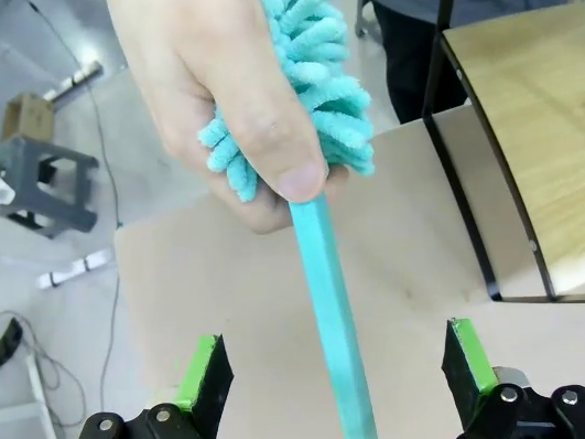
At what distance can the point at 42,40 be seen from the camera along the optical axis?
6.341 ft

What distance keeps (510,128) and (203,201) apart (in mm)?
336

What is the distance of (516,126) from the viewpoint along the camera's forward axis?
0.757 feet

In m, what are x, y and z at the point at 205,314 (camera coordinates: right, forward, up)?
(-0.097, 0.428, -0.106)

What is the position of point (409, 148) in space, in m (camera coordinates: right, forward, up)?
(0.125, 0.410, 0.076)

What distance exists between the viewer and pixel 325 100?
0.14m

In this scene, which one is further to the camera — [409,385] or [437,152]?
[437,152]

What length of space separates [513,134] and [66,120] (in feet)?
6.75

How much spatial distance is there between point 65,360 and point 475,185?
1.72 meters

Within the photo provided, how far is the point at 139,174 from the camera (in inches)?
62.44

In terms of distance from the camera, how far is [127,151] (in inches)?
64.10

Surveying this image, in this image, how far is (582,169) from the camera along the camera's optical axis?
0.702 ft

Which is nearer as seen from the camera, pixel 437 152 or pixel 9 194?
pixel 437 152

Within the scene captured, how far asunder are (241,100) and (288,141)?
0.70 inches

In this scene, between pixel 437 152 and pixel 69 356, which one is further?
pixel 69 356

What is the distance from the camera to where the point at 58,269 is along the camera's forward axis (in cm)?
152.7

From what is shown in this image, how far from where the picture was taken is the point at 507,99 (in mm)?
235

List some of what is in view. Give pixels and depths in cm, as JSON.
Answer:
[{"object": "duster", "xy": [314, 45], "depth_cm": 13.5}]
